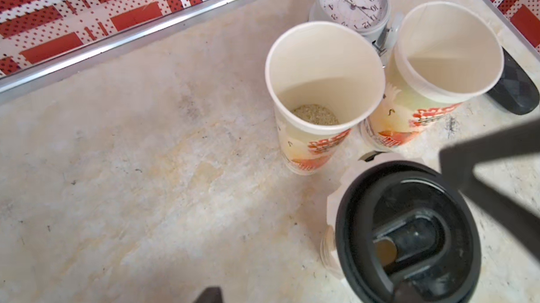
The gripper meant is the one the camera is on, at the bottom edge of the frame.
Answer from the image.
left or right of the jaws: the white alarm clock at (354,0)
Right
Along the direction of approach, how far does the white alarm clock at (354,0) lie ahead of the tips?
Around 394 mm
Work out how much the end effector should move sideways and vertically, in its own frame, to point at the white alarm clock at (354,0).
Right 70 mm / up 52 mm
